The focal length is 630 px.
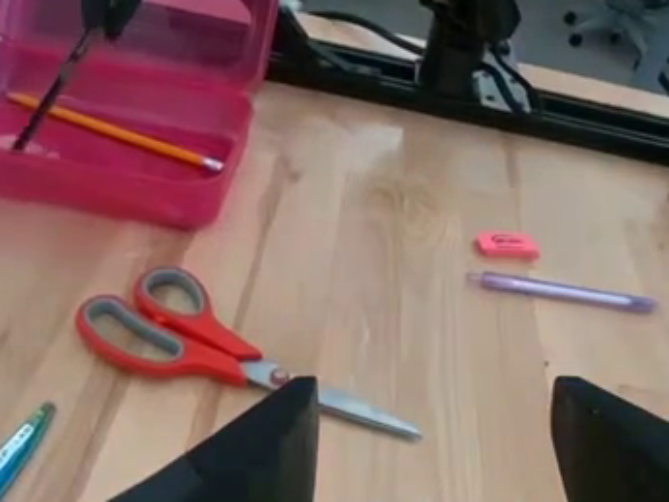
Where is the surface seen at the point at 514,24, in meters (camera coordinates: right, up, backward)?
(0.164, 0.205, -0.571)

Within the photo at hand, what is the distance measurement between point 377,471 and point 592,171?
401 millimetres

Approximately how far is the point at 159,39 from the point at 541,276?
35.3 cm

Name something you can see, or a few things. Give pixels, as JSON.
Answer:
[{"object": "thin dark pen", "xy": [63, 72]}]

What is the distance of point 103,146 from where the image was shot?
483 millimetres

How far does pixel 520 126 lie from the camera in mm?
608

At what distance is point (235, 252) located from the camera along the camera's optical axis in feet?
1.363

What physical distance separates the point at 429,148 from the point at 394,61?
0.128 m

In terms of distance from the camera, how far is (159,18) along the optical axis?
0.521m

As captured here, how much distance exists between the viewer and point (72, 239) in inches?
15.78

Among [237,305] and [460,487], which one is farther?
[237,305]

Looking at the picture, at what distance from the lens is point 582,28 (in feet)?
11.363

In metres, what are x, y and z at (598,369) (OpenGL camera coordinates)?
(0.168, -0.075, -0.385)

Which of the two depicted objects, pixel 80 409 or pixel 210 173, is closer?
pixel 80 409

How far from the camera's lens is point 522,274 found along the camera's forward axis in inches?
17.53

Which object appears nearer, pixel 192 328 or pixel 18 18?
pixel 192 328

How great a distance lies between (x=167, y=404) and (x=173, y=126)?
26.5cm

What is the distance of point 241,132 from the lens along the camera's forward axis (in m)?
0.458
